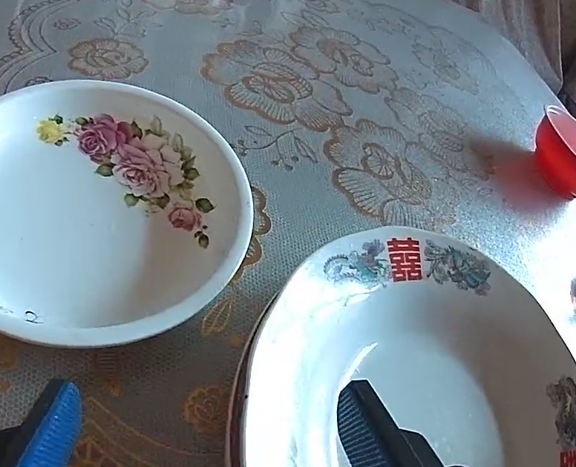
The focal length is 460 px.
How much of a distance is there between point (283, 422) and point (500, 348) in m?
0.145

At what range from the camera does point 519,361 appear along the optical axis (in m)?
0.220

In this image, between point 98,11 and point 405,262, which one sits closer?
point 405,262

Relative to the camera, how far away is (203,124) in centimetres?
22.7

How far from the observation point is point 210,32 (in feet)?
1.142

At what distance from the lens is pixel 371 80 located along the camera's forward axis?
1.290 feet

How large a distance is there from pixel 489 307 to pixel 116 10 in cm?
35.0

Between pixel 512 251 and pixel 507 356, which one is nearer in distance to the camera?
pixel 507 356

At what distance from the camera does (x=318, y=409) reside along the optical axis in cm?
17.6

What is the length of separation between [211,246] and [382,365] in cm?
9.6

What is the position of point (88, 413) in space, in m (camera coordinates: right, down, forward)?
(-0.073, 0.068, 0.150)

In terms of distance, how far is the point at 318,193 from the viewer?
0.888ft

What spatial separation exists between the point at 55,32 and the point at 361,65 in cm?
26.8

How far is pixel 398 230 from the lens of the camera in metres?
0.215

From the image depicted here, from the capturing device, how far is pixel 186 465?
15.2cm

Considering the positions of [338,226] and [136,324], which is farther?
[338,226]

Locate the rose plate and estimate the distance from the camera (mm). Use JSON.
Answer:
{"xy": [78, 221], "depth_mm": 193}

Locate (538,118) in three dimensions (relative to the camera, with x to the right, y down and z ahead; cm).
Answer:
(34.1, -15.5, 53.4)
